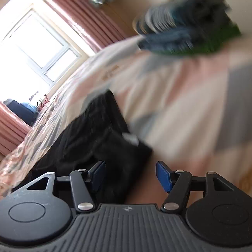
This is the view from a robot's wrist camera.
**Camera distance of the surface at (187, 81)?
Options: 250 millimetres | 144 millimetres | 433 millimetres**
250 millimetres

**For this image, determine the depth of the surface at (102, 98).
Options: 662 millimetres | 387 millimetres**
387 millimetres

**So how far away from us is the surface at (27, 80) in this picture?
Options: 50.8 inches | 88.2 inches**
88.2 inches

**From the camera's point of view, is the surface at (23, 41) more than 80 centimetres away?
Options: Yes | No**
Yes

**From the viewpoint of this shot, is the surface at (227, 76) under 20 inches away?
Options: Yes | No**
Yes

